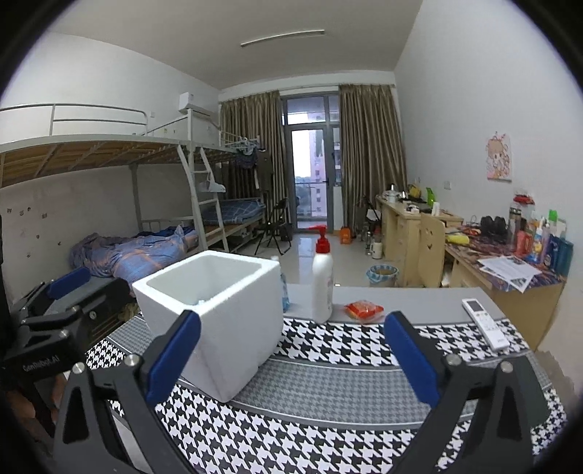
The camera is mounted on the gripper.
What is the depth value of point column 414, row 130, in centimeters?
252.1 centimeters
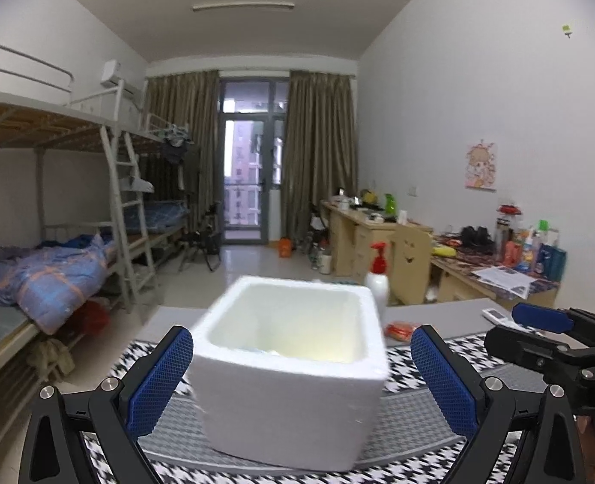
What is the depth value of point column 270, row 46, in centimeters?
315.4 centimeters
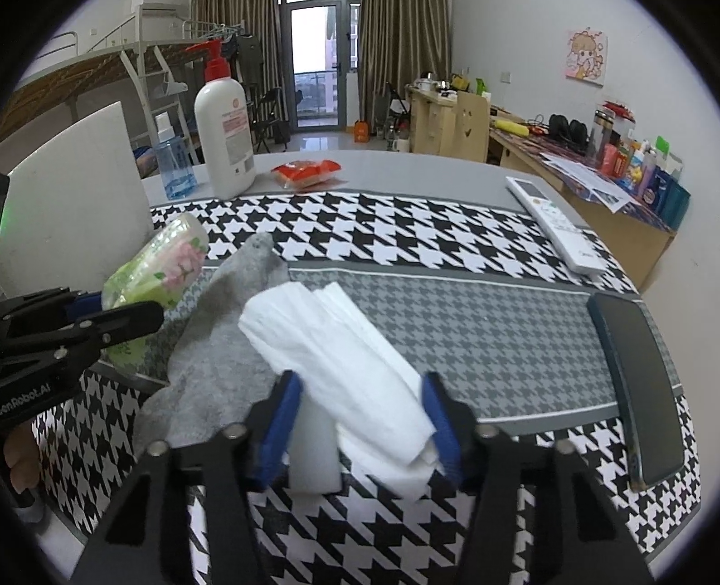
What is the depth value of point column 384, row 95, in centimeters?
275.3 centimeters
